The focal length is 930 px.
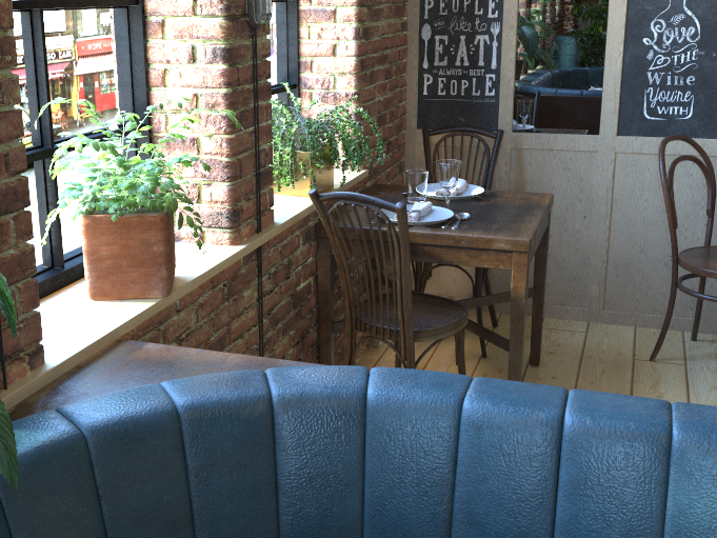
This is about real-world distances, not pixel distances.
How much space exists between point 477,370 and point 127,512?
8.20 feet

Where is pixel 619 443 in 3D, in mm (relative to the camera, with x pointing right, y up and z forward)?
(426, -285, 1559)

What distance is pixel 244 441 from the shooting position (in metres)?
1.64

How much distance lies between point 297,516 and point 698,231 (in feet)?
10.0

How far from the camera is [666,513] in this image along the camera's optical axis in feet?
5.07

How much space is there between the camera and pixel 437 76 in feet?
14.2

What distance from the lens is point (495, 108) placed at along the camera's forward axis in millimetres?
4303

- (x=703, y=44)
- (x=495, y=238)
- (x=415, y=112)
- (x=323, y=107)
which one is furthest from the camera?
(x=415, y=112)

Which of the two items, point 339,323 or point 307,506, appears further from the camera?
point 339,323

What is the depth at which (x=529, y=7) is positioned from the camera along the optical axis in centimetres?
414

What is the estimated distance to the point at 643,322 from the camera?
437 centimetres

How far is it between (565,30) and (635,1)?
301mm

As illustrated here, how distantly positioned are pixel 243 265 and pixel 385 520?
1189 millimetres

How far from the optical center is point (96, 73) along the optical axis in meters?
2.38

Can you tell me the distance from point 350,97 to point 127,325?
1.88 m

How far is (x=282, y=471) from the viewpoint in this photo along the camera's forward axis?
1659 mm

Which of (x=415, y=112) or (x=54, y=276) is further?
(x=415, y=112)

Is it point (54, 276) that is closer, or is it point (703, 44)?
point (54, 276)

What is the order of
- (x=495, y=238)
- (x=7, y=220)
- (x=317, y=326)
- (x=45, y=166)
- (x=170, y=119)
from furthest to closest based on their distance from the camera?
(x=317, y=326)
(x=495, y=238)
(x=170, y=119)
(x=45, y=166)
(x=7, y=220)

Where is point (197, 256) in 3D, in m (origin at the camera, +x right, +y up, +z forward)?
(-0.44, 0.03, 2.52)

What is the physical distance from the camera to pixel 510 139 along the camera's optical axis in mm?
4314

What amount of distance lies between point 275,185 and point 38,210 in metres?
1.21

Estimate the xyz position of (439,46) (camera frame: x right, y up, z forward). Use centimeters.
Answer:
(37, 103, 430)
